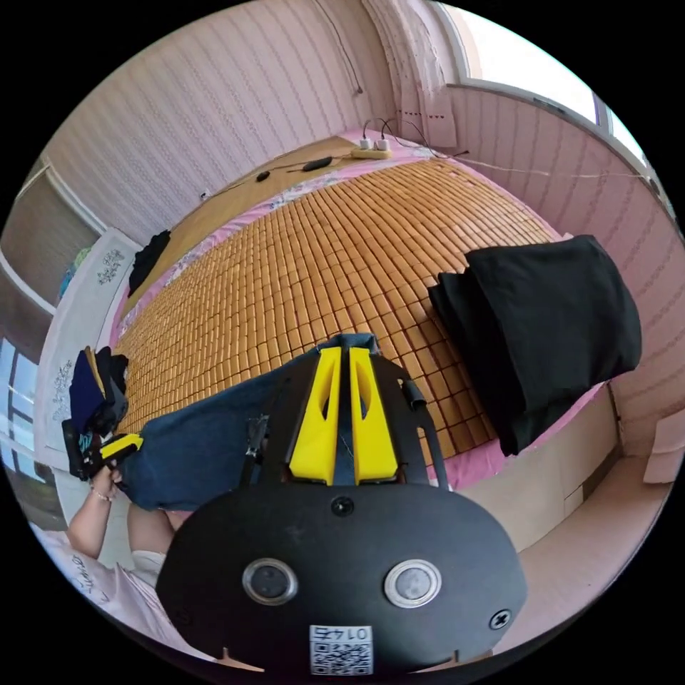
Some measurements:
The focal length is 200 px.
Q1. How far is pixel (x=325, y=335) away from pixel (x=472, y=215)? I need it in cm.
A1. 52

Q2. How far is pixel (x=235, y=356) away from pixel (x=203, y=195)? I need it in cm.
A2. 193

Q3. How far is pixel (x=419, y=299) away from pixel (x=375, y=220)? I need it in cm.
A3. 29

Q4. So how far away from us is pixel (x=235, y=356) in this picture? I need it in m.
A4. 0.43

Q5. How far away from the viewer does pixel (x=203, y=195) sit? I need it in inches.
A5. 48

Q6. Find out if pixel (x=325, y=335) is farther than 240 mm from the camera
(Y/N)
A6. Y.

